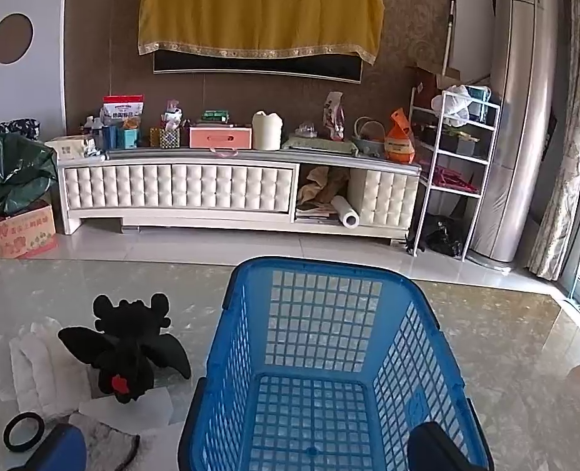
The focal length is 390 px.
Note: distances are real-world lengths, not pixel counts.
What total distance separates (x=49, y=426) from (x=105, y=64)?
1.921 m

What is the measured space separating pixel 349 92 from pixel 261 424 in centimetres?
176.7

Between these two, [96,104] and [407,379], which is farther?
[96,104]

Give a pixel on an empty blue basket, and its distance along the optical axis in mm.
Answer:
(327,389), 385 mm

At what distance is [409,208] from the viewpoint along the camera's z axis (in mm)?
1783

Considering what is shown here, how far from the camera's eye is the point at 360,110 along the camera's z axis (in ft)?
6.062

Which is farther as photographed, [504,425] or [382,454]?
[504,425]

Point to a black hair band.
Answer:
(24, 431)

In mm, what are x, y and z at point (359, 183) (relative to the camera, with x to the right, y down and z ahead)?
(331, -255, 1830)

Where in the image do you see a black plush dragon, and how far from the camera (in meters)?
[127,352], 0.347 meters

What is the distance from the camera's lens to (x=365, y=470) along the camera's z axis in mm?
293

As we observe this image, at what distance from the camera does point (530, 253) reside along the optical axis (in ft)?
5.961

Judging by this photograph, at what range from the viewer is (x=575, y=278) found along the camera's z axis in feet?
5.363

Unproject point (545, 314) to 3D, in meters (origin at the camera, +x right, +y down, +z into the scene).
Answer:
(0.511, 0.123, 0.630)

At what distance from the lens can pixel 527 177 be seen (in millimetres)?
1625

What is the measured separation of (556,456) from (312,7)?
1.874 metres

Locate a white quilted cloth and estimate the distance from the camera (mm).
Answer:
(40, 373), 347 mm

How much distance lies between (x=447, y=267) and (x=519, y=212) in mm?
498

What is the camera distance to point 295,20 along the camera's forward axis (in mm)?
1647

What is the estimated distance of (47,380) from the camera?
0.339 metres

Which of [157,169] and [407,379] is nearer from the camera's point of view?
[407,379]
